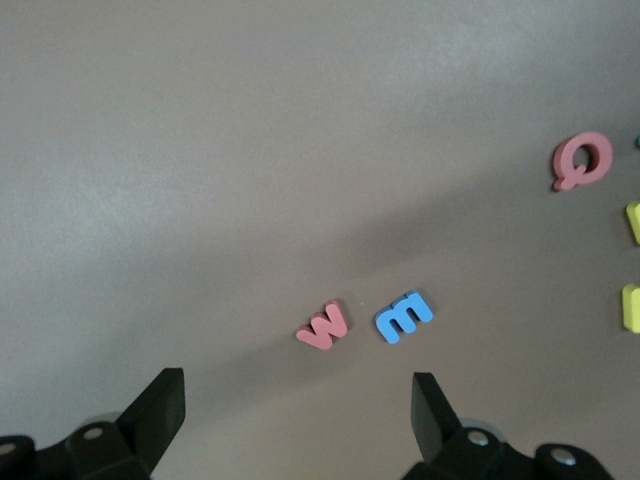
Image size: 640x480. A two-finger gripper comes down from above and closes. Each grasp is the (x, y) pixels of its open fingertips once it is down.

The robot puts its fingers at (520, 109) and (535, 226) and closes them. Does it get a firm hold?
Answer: No

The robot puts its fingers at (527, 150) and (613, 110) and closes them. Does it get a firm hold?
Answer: No

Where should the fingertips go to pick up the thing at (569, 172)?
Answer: [[534, 177], [621, 142]]

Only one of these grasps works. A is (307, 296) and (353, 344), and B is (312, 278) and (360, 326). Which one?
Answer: A

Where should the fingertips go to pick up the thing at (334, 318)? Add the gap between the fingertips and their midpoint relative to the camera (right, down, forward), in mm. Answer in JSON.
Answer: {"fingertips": [[294, 352], [355, 298]], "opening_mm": 59, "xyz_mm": [1, 57, 272]}

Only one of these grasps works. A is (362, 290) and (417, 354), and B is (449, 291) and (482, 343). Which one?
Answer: A

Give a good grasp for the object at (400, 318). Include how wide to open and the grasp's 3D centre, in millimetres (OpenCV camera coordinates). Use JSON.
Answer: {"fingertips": [[383, 289], [419, 339]], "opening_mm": 46, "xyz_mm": [55, 49, 271]}

